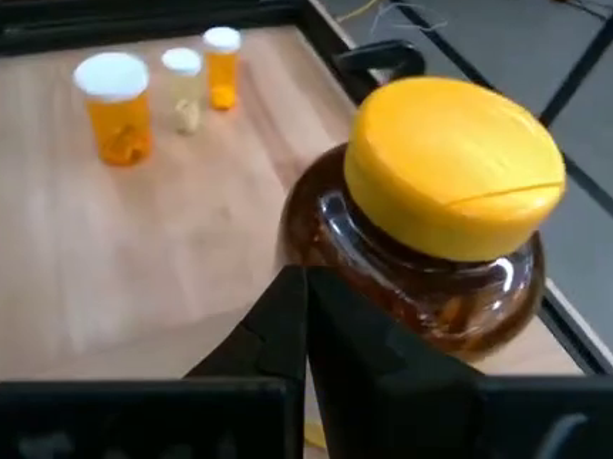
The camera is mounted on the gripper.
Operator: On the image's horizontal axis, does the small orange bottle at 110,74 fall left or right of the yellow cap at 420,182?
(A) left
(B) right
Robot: A
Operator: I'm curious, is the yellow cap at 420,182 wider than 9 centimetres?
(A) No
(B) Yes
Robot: A
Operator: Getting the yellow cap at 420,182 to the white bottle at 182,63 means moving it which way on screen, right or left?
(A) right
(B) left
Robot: B
